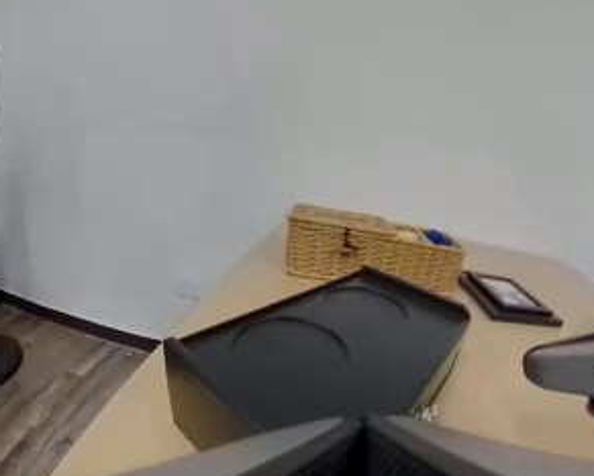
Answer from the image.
- Need depth of the black box at (317,364) from the camera.
- It's roughly 196 millimeters from the lens.
- Need depth of point (301,362) from the camera.
- It's roughly 196 millimeters from the lens.
- Need depth of point (354,233) from the camera.
- It's roughly 471 millimeters from the lens.
- Need depth of point (478,242) from the camera.
- It's roughly 926 millimeters from the lens.
- Need depth of point (354,217) from the camera.
- It's roughly 568 millimeters from the lens.
